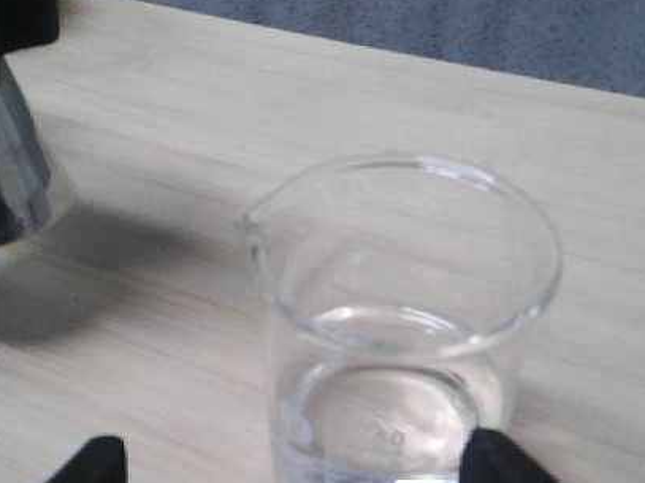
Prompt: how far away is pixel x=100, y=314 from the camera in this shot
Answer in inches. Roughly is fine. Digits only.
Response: 8

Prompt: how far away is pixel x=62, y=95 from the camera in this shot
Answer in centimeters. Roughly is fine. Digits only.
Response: 29

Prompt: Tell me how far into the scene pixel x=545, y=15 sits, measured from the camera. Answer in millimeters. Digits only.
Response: 389

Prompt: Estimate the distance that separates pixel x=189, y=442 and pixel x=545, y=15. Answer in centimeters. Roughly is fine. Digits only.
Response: 31

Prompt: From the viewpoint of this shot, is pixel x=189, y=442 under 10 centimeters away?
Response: no

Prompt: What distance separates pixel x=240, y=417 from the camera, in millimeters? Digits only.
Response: 166

